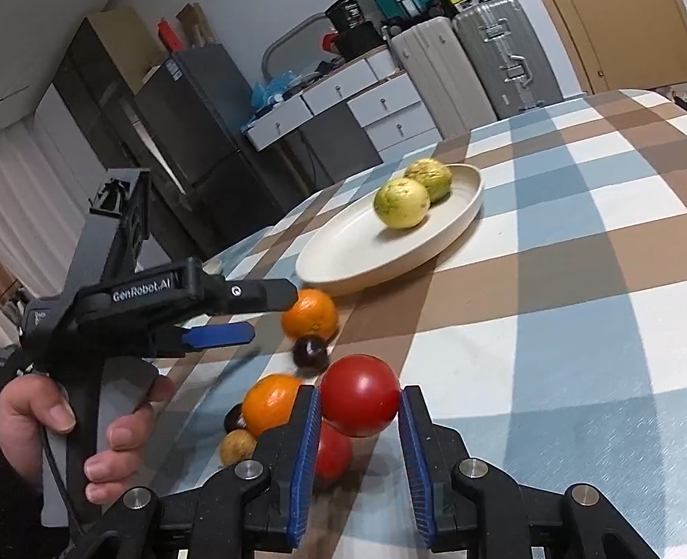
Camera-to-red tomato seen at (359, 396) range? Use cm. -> 11.8 centimetres
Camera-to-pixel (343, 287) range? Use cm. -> 29.6 centimetres
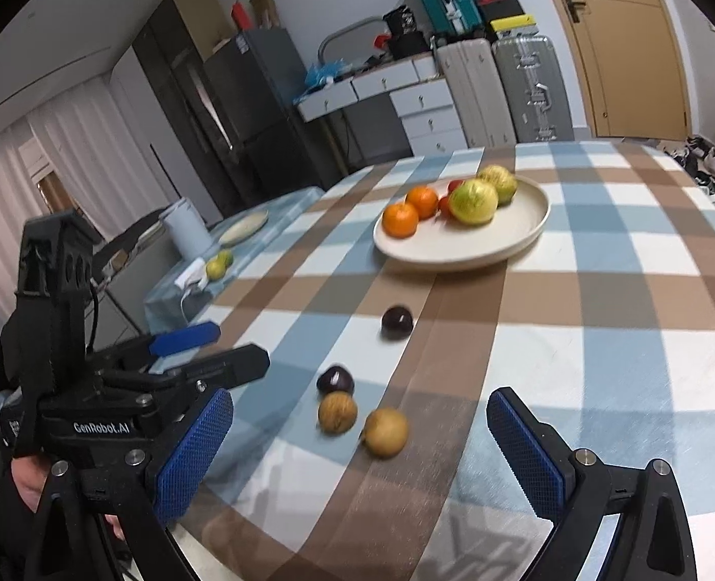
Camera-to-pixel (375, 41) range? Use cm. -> 160.6 centimetres
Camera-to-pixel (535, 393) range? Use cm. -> 16.1 centimetres
